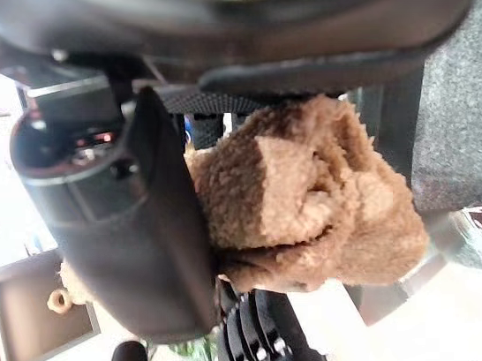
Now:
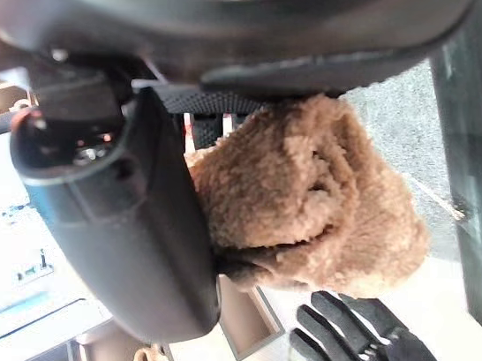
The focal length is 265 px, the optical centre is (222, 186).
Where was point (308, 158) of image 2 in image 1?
moved
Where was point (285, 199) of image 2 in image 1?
moved
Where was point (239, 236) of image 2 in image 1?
moved
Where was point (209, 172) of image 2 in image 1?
moved
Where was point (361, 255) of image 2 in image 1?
moved
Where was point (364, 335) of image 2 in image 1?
hidden
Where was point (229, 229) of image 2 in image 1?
moved
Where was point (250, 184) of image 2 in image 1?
moved
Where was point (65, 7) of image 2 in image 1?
on the gripper
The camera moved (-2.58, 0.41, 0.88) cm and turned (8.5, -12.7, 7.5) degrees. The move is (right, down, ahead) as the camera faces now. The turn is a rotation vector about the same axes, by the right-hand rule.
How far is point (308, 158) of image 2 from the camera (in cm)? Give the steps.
Same point in image 1: it moved, so can't triangulate
Depth ≈ 7.2 cm
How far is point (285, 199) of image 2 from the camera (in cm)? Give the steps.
Same point in image 1: it moved, so can't triangulate
Depth ≈ 7.4 cm
